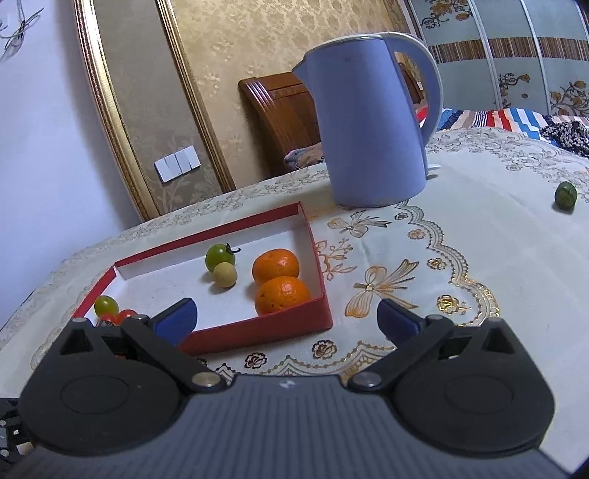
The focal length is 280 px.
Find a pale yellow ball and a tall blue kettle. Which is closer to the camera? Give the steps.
Pale yellow ball: at (224, 273), depth: about 28.4 cm
Tall blue kettle: at (373, 138), depth: about 32.7 cm
Comparison: 28.4 < 32.7
Closer: pale yellow ball
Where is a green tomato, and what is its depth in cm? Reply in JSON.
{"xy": [219, 253], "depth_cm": 30.7}
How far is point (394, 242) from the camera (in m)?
0.272
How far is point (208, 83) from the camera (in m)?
1.068
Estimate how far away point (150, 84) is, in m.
0.872
